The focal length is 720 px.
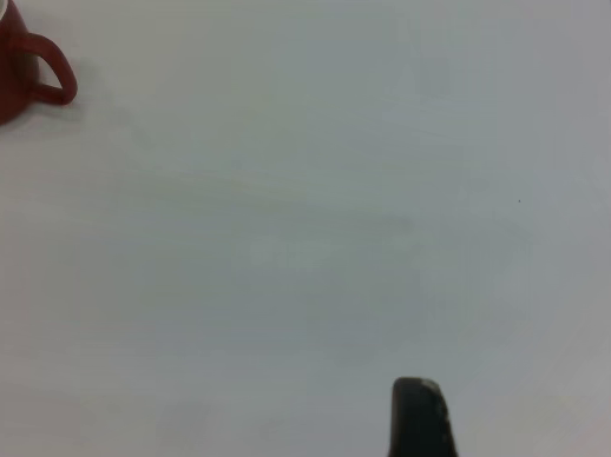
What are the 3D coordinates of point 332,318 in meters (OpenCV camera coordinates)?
(0.019, 0.064, 0.505)

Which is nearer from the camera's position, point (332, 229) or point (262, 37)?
point (332, 229)

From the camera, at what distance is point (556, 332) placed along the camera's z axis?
1.692ft

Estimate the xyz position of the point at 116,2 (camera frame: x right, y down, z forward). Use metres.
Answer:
(-0.165, -0.198, 0.632)

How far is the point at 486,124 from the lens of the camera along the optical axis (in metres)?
0.604

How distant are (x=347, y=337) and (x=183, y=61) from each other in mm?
276

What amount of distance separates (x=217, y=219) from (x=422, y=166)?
171 millimetres

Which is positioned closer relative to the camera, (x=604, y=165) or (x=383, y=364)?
(x=383, y=364)

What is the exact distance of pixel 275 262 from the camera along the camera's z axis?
52.2cm

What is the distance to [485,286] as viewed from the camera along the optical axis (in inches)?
20.81

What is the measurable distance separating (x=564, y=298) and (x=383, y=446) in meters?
0.178

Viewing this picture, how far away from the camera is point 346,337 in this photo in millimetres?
499

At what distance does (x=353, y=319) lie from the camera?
1.661 feet

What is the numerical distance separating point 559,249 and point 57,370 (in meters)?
0.372

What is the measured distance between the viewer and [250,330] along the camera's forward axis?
0.495 metres

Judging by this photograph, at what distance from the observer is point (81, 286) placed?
499 mm

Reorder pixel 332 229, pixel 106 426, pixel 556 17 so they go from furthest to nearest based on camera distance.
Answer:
1. pixel 556 17
2. pixel 332 229
3. pixel 106 426

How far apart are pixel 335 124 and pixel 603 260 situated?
9.15 inches

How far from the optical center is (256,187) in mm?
552

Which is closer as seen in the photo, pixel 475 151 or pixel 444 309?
pixel 444 309

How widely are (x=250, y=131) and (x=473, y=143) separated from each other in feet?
0.600

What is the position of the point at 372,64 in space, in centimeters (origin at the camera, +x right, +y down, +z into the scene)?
(5.8, -14.3, 62.5)

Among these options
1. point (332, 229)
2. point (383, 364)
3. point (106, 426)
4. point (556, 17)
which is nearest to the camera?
point (106, 426)
